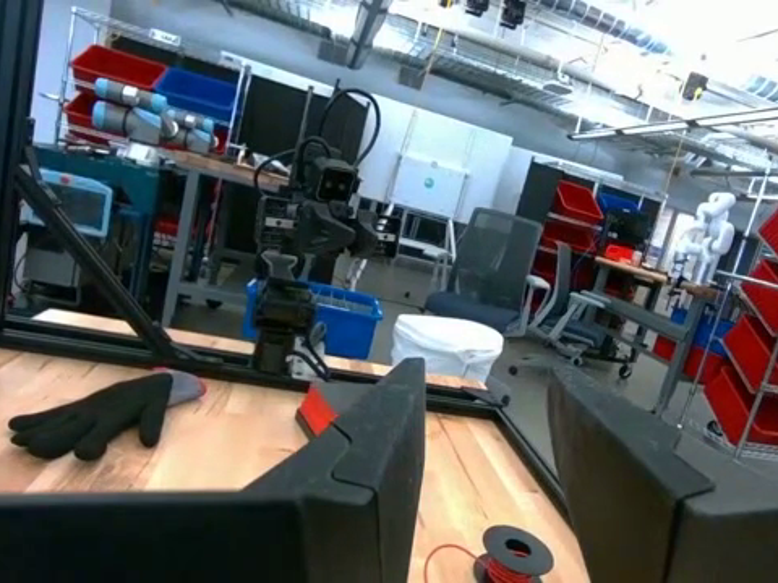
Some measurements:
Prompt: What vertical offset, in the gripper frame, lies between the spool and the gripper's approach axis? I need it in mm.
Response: down 339

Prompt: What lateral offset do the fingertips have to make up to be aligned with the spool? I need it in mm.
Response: right 58

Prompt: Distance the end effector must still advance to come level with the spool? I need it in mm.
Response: 277

